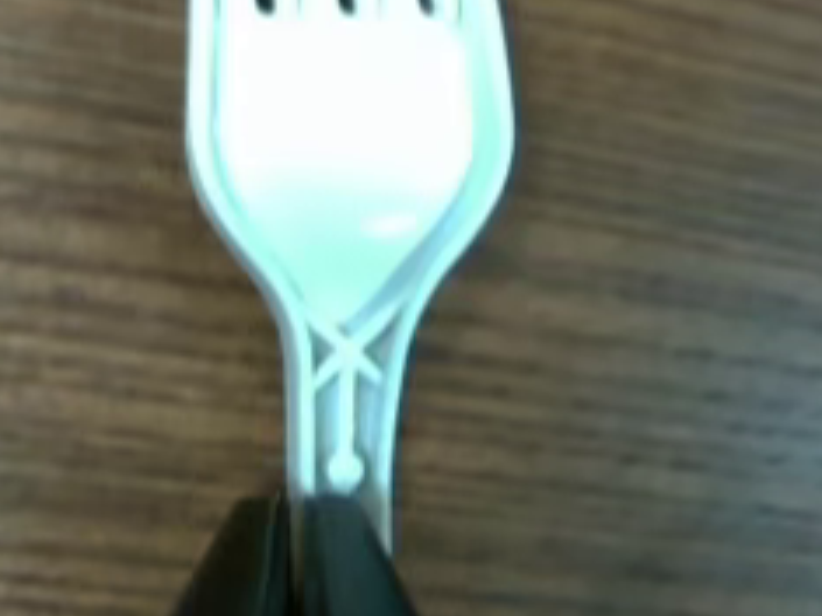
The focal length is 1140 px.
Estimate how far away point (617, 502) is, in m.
0.108
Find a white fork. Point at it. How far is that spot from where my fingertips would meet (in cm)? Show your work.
Where the fingertips would meet: at (295, 551), depth ≈ 9.5 cm
White fork: at (348, 96), depth ≈ 10.2 cm
Forward = object depth − fingertip depth = 10.2 − 9.5 = 0.7 cm
Right of the fingertips ≈ 0.5 cm
Down from the fingertips ≈ -3.8 cm
Total distance = √(forward² + right² + down²) = √(0.7² + 0.5² + (-3.8)²) = 3.9 cm
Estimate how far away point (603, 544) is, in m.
0.107
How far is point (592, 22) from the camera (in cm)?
11.2
